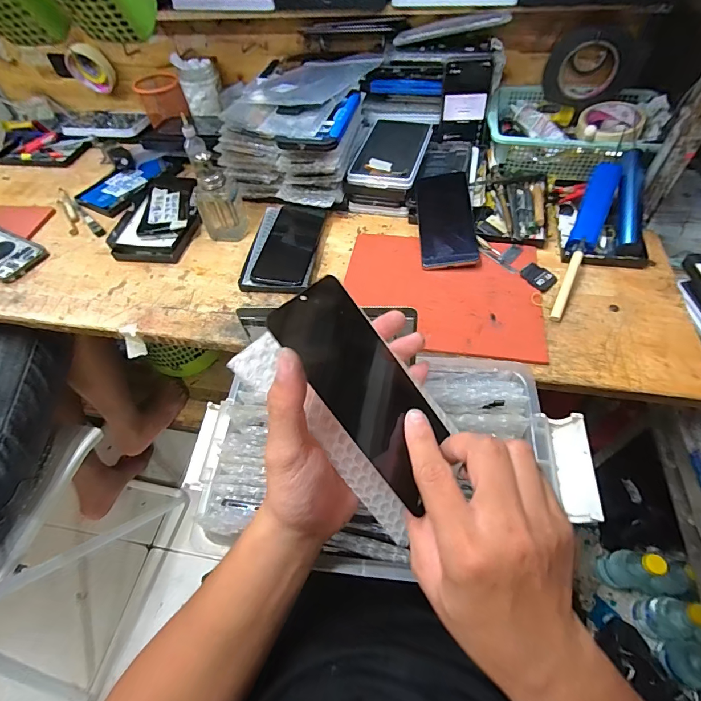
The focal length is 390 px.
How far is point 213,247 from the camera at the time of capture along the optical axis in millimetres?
597

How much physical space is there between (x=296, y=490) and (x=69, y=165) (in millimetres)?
861

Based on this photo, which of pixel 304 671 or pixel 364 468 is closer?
pixel 364 468

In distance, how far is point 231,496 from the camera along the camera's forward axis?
338 mm

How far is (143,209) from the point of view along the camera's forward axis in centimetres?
61.9

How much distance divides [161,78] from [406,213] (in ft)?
1.815

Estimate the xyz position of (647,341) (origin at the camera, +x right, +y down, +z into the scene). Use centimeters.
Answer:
(33.8, -1.0, 44.4)

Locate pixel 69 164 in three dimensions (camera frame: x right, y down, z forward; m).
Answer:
(-0.546, -0.360, 0.760)

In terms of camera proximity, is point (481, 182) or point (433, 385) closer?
point (433, 385)

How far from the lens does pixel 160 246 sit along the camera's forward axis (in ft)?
1.930

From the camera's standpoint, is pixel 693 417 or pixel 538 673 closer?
pixel 538 673

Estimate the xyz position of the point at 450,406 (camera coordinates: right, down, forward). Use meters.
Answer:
(0.091, 0.051, 0.356)

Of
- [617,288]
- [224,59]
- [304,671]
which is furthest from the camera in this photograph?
[224,59]

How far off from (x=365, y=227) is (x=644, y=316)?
0.382m

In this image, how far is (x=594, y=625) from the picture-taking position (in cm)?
75.1

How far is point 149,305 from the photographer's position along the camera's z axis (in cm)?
53.2

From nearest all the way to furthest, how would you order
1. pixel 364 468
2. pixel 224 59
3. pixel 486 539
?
pixel 486 539 → pixel 364 468 → pixel 224 59

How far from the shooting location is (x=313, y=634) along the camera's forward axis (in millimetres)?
346

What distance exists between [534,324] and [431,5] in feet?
1.602

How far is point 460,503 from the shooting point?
219 millimetres

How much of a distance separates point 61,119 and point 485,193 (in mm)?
875

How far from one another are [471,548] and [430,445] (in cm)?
6.0

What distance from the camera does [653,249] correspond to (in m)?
0.523
